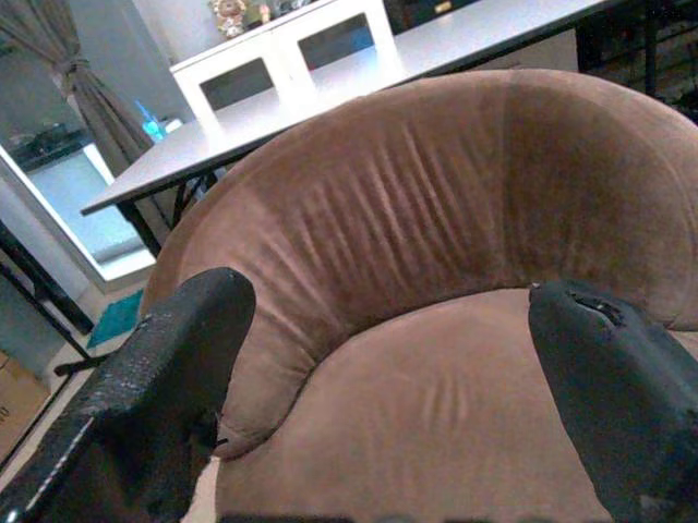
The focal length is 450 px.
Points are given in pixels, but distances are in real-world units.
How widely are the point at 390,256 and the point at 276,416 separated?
31.7 cm

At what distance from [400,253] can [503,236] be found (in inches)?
6.63

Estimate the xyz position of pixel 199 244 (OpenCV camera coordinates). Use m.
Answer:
(-0.240, -0.026, 0.687)

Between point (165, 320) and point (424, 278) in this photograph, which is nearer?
point (165, 320)

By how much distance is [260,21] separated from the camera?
5.135 ft

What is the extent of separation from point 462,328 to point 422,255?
0.454 feet

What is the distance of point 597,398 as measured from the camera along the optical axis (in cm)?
7.5

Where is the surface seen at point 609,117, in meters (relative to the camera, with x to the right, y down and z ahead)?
(0.334, -0.189, 0.577)

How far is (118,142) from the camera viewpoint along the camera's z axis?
5.555 feet

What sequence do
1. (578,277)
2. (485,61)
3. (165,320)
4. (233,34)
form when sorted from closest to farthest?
(165,320) < (578,277) < (485,61) < (233,34)

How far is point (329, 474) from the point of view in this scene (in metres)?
0.57

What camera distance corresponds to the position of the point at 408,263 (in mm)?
758

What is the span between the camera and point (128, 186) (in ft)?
3.13

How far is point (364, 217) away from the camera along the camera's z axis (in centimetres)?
74.4

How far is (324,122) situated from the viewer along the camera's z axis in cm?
77.3

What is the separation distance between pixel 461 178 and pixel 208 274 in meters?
0.66

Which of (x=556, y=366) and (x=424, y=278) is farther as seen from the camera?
(x=424, y=278)

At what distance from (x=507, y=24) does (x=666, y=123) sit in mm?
491

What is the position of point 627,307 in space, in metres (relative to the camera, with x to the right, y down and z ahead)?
(0.050, 0.009, 0.081)

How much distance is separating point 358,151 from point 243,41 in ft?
2.69

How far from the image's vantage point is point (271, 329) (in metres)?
0.70

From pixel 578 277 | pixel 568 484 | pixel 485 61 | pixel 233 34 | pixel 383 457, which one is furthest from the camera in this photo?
pixel 233 34

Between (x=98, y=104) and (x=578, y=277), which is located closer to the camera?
(x=578, y=277)
